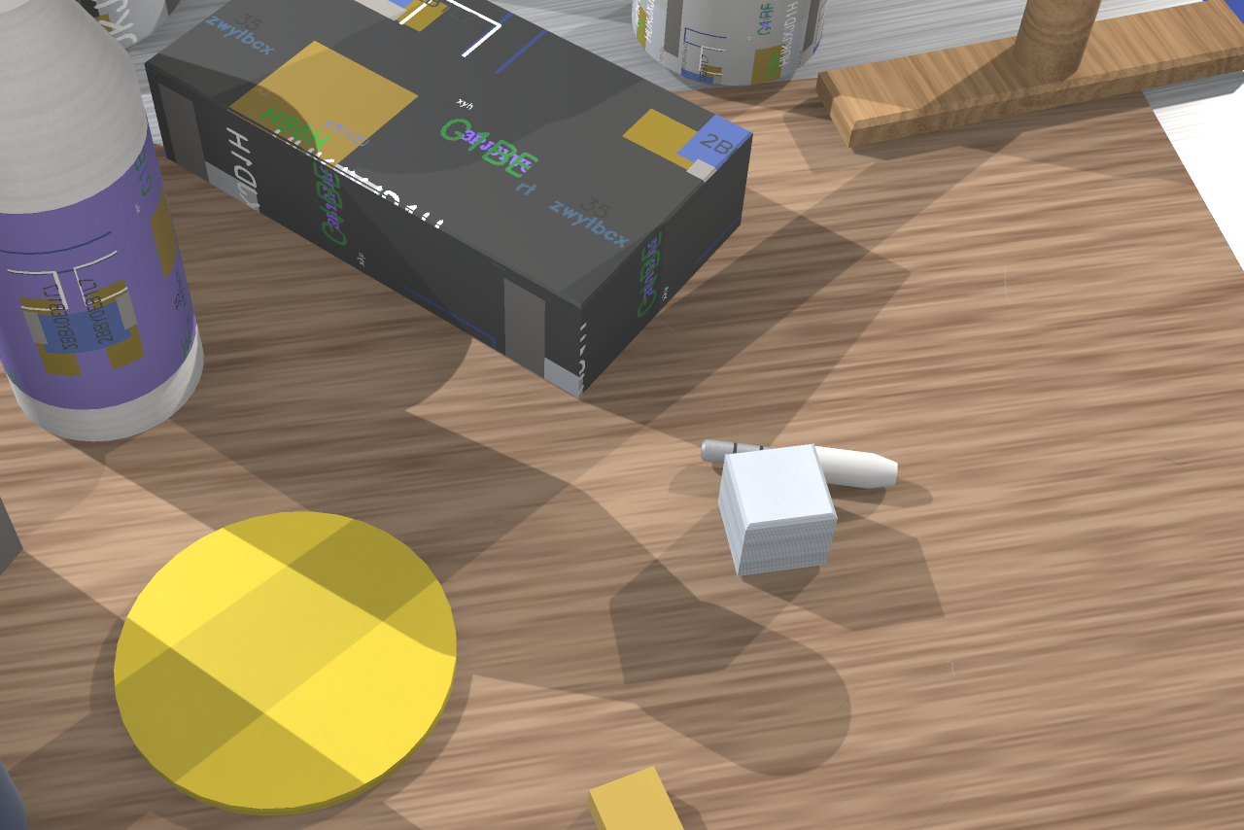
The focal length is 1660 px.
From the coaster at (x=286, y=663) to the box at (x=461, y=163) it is 158 mm.
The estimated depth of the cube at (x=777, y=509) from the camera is 443 mm.
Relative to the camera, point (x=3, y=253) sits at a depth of 417 mm.
